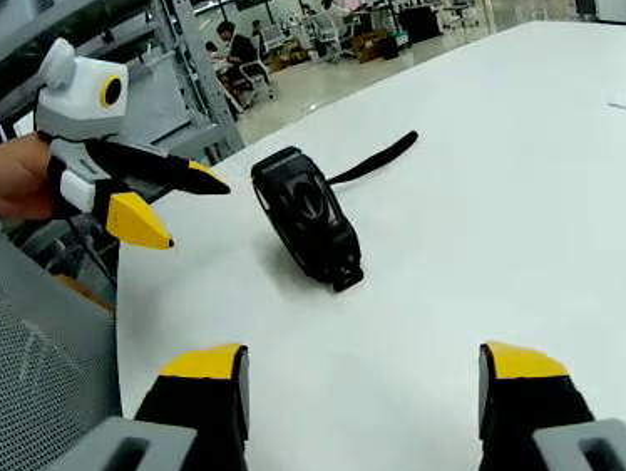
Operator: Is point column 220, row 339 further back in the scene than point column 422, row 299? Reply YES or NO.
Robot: YES.
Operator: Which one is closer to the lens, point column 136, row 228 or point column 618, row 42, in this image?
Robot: Point column 136, row 228.
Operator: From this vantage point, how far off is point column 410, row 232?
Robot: Roughly 27 cm.
